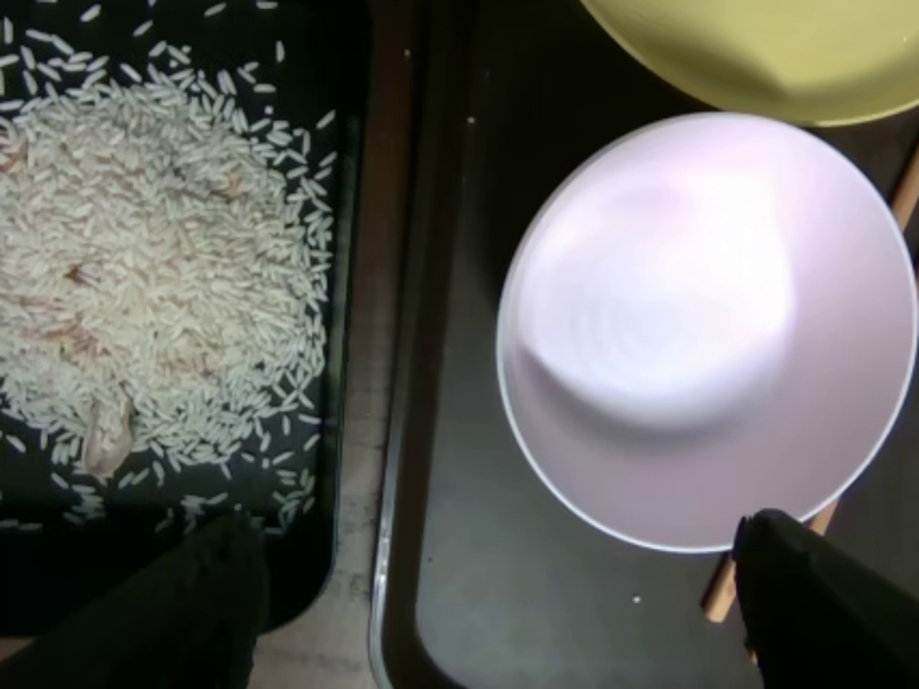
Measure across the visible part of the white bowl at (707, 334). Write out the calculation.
Actual size ≈ 12.5 cm
Opposite edges: (708, 115), (708, 552)
Apparent size = 552 - 115 = 437 px
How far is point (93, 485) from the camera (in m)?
0.21
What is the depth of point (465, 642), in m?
0.24
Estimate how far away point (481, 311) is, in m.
0.23
